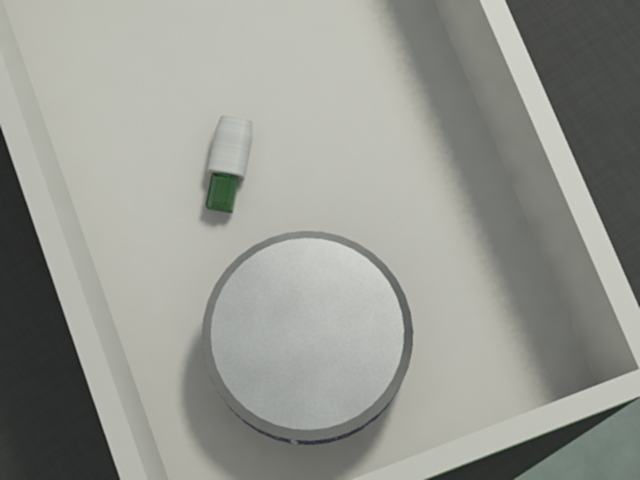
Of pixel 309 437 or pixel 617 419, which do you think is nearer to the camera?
pixel 309 437

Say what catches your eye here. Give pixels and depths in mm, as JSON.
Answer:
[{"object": "plug", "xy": [228, 161], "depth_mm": 552}]

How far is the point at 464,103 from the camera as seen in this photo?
57.2 centimetres

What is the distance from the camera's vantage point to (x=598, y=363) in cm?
52.9

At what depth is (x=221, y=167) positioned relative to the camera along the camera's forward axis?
0.552 metres

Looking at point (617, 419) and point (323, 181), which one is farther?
point (617, 419)

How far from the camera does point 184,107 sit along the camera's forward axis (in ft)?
1.877

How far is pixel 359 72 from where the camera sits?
575 millimetres

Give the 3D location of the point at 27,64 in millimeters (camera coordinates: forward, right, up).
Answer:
(577, -131, 78)

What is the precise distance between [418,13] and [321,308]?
0.495 ft

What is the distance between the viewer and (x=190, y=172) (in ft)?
1.856

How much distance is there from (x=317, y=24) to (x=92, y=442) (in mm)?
208

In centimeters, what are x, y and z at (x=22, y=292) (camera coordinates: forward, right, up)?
(55.8, -12.8, -2.3)

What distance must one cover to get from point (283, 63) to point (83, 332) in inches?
6.53

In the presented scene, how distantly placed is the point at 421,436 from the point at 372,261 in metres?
0.079

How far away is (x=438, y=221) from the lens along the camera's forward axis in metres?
0.560

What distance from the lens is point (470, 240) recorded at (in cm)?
55.8
